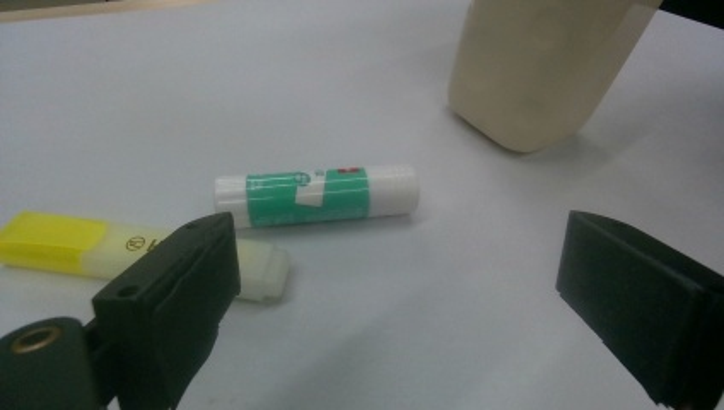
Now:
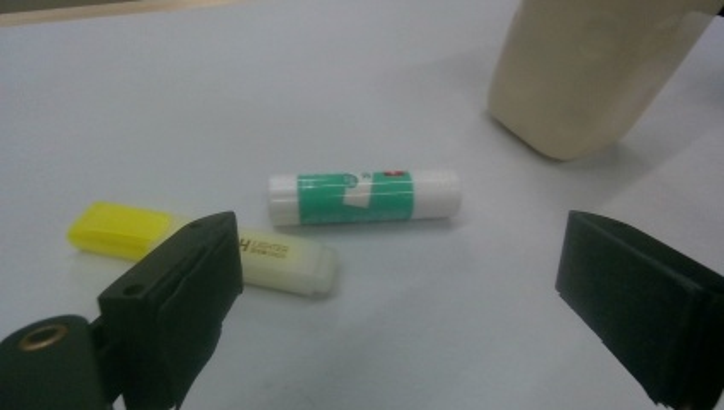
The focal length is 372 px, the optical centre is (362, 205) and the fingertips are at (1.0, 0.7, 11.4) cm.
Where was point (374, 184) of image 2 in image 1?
[328, 181]
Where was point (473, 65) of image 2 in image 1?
[434, 62]
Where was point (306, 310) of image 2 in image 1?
[257, 316]
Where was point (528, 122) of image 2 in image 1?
[488, 115]
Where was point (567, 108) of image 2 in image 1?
[525, 99]
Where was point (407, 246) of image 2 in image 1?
[365, 246]
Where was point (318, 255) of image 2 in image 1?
[268, 258]
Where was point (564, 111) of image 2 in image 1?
[522, 103]
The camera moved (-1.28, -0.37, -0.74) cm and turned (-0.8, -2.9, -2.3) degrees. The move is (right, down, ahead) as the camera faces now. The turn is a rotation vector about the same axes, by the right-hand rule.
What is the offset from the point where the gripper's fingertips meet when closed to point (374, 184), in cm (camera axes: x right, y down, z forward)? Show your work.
Same point in image 1: (328, 181)
Lens distortion: small
With the camera's turn undone = (328, 181) rotated by (0.8, 2.9, 2.3) degrees = (348, 175)
Disparity in x = 348 − 374 = -26 px
Pixels from centre = 348 − 362 = -14 px
Depth = (focal length × move right − pixels from centre × move ahead) / disparity = (372 × (-1.28) − (-14) × (-0.74)) / (-26) = (-476.16 − 10.36) / (-26) = -486.52 / (-26) = 18.7 cm
Right of the camera = (x − centre x) × depth / focal length = (374 − 362) × 18.7 / 372 = 0.6 cm
Down from the camera = (y − centre y) × depth / focal length = (184 − 205) × 18.7 / 372 = -1.1 cm
Offset = (right, down, depth) − fingertips = (0.6, -1.1, 18.7) − (1.0, 0.7, 11.4) = (-0.4, -1.8, 7.3) cm
Would closing now pinch that exact spot? no
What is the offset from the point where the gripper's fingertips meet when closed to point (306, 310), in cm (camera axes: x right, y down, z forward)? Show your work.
Same point in image 1: (257, 316)
Lens distortion: small
With the camera's turn undone = (257, 316) rotated by (0.8, 2.9, 2.3) degrees = (273, 305)
Disparity in x = 273 − 306 = -33 px
Pixels from centre = 273 − 362 = -89 px
Depth = (focal length × move right − pixels from centre × move ahead) / disparity = (372 × (-1.28) − (-89) × (-0.74)) / (-33) = (-476.16 − 65.86) / (-33) = -542.02 / (-33) = 16.4 cm
Right of the camera = (x − centre x) × depth / focal length = (306 − 362) × 16.4 / 372 = -2.5 cm
Down from the camera = (y − centre y) × depth / focal length = (310 − 205) × 16.4 / 372 = 4.6 cm
Offset = (right, down, depth) − fingertips = (-2.5, 4.6, 16.4) − (1.0, 0.7, 11.4) = (-3.5, 3.9, 5.0) cm
Would closing now pinch that exact spot? no
